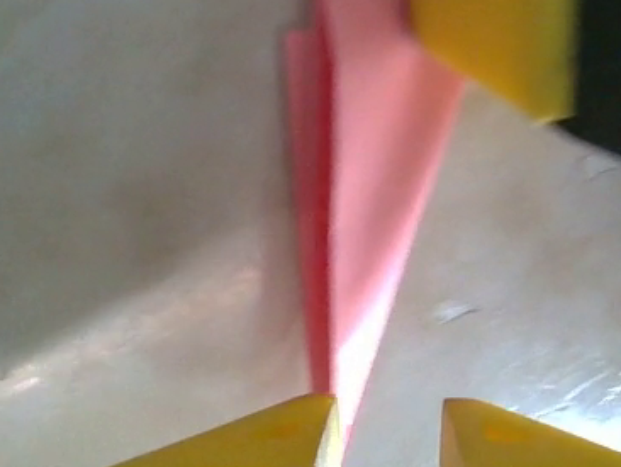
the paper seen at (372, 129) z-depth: 12.3cm.
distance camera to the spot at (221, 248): 11.9cm.
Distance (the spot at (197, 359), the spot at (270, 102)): 4.7cm.
